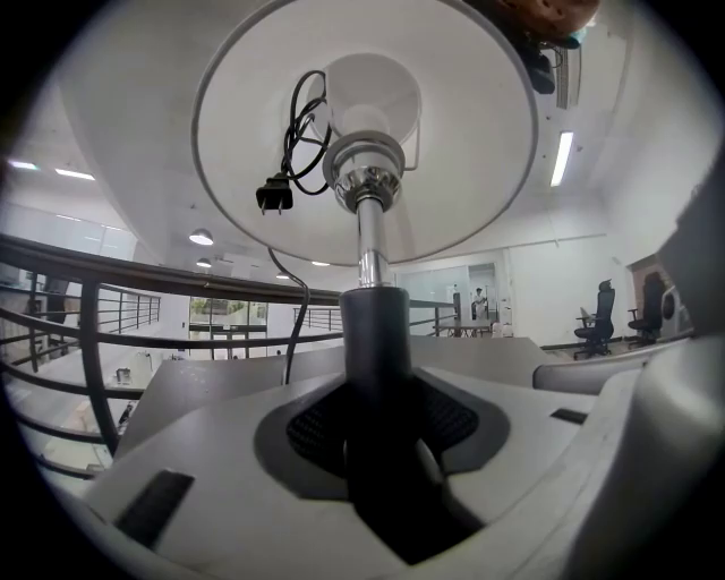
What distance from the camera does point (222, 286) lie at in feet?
1.640

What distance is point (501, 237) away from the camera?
9.935ft

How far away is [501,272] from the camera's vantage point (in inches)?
171.73

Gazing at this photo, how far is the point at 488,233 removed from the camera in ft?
10.517

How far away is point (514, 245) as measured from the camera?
284.8 centimetres

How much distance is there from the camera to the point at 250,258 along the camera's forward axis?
5.611m
